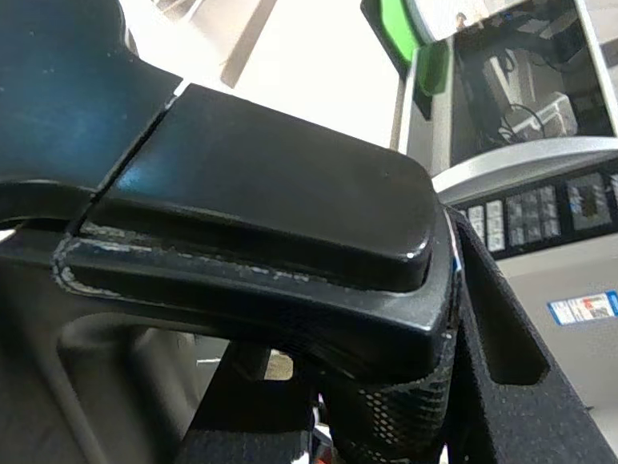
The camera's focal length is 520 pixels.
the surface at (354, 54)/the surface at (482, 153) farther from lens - the surface at (354, 54)
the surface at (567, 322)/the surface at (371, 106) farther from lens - the surface at (371, 106)
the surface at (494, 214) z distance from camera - 54.6 cm
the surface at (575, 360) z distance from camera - 60.6 cm
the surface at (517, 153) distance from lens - 54.9 cm
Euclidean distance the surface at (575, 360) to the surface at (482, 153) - 27.2 cm
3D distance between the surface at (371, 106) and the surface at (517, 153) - 27.0 cm
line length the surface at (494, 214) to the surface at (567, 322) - 14.3 cm
